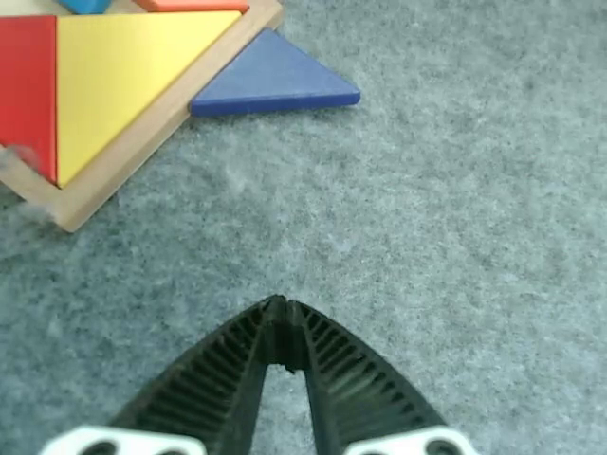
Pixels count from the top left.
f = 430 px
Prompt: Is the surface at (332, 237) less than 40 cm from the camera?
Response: Yes

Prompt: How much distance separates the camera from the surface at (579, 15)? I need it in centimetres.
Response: Roughly 21.0 cm

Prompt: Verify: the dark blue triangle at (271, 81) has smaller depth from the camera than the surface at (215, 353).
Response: No

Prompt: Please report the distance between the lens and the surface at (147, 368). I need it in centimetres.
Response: Roughly 13.9 cm

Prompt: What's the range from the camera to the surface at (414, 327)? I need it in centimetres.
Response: Roughly 15.5 cm

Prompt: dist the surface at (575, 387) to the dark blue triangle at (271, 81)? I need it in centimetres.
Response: Roughly 16.2 cm

